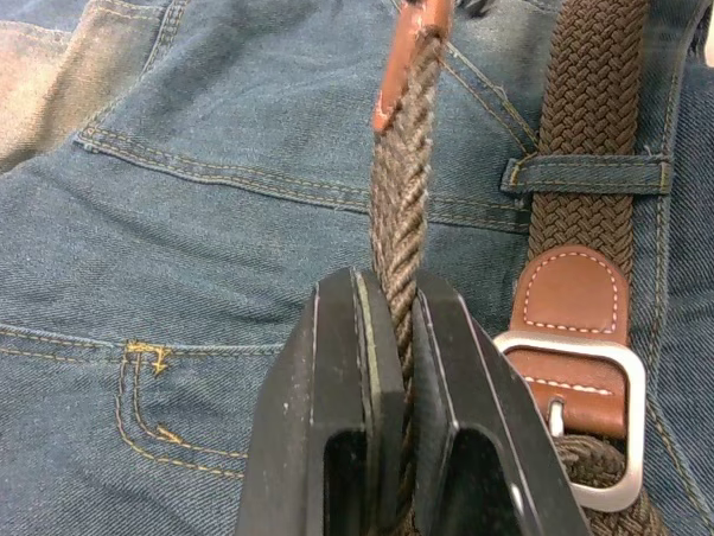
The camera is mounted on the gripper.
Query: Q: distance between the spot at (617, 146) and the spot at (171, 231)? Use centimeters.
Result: 16.3 centimeters
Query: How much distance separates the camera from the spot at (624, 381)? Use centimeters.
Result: 11.4 centimeters
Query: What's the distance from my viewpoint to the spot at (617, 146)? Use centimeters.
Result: 14.7 centimeters
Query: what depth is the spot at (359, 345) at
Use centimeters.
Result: 6.7 centimeters
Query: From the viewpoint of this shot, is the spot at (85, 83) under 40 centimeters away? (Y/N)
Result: Y
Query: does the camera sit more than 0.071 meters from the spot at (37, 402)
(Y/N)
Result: Y
